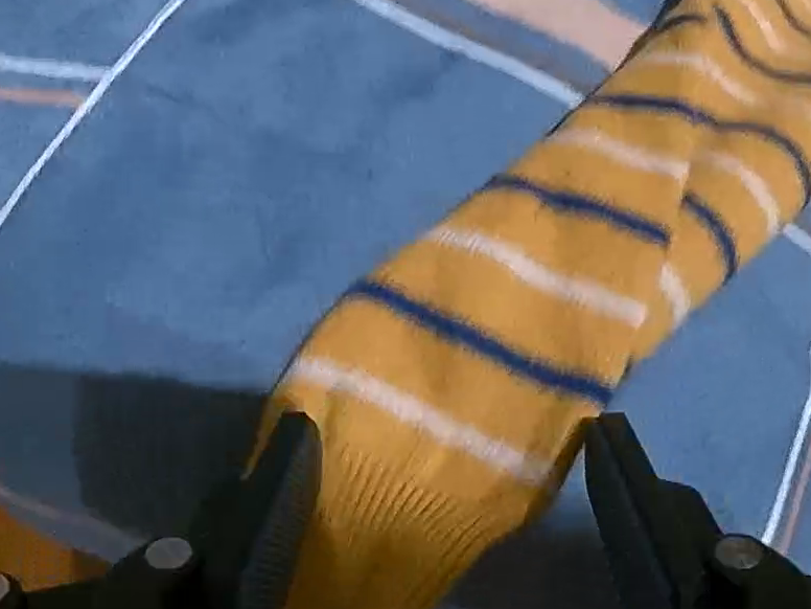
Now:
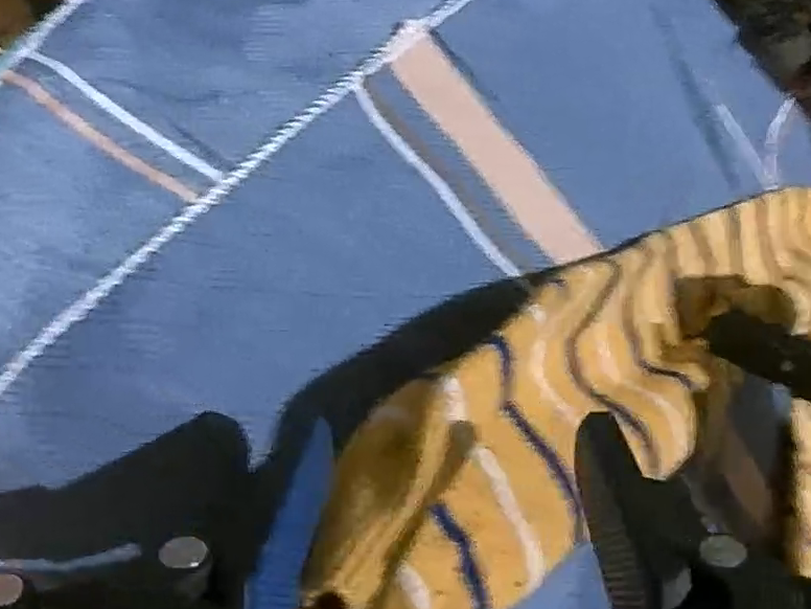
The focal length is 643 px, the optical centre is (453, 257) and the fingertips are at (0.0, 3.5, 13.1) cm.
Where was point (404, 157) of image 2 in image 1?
out of view
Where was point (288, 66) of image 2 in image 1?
out of view
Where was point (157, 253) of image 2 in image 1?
[56, 159]
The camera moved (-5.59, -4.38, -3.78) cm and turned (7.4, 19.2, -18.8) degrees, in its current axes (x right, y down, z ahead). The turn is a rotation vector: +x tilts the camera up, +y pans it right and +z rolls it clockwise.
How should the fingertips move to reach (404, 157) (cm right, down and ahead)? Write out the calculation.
Same point in image 1: out of view, so can't triangulate
Estimated depth ~ 19.7 cm
Right of the camera = (x - centre x) * depth / focal length = (404 - 453) * 19.7 / 643 = -1.5 cm
Down from the camera = (y - centre y) * depth / focal length = (157 - 257) * 19.7 / 643 = -3.1 cm
Offset = (right, down, depth) - fingertips = (-1.5, -3.1, 19.7) - (0.0, 3.5, 13.1) = (-1.5, -6.6, 6.6) cm
Is that point where the fingertips would close? no
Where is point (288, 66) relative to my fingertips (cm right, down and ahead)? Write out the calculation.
Same point in image 1: out of view, so can't triangulate
Estimated depth ~ 17.9 cm
Right of the camera ~ -4.8 cm
Down from the camera ~ -5.6 cm
Offset = (right, down, depth) - fingertips = (-4.8, -5.6, 17.9) - (0.0, 3.5, 13.1) = (-4.8, -9.1, 4.8) cm
Is that point where the fingertips would close? no
